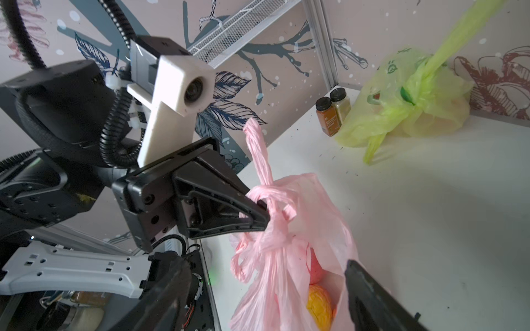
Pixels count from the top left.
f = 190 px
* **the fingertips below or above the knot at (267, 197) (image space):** Below.
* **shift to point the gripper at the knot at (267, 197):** Left: 0.0 cm, up: 0.3 cm.
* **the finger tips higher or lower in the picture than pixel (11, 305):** Higher.
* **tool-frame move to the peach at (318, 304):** Right: 8.3 cm, down: 23.6 cm, forward: 11.3 cm.
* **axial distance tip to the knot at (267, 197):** 5.3 cm.
